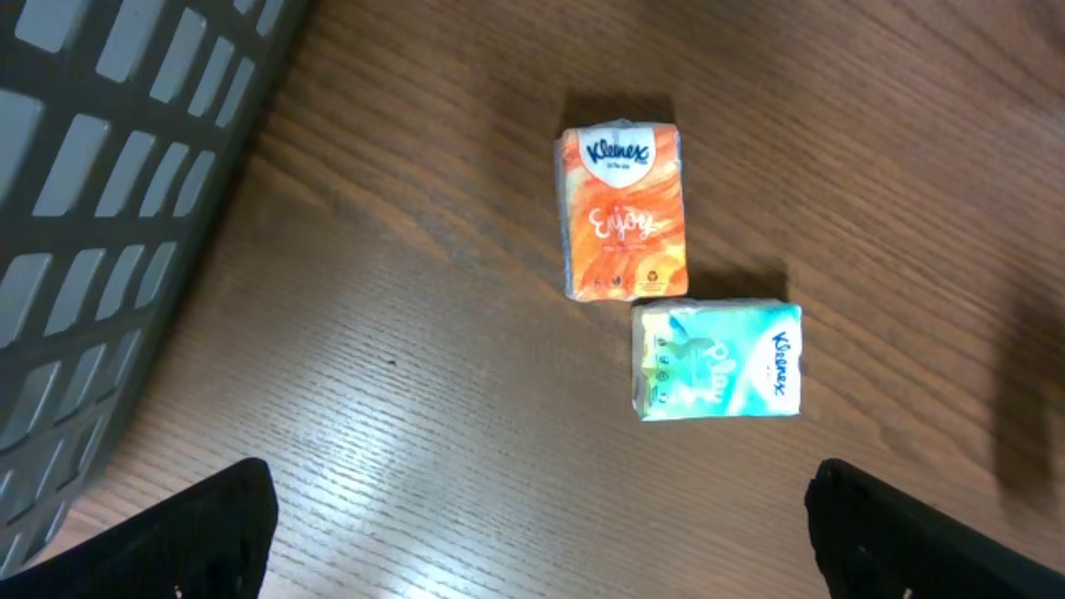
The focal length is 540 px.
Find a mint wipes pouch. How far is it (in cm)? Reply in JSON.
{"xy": [716, 348], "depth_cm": 23.8}
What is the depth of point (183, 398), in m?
0.252
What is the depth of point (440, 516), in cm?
26.7
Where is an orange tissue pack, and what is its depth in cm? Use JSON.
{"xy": [619, 155], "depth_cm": 23.0}
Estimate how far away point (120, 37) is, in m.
0.125
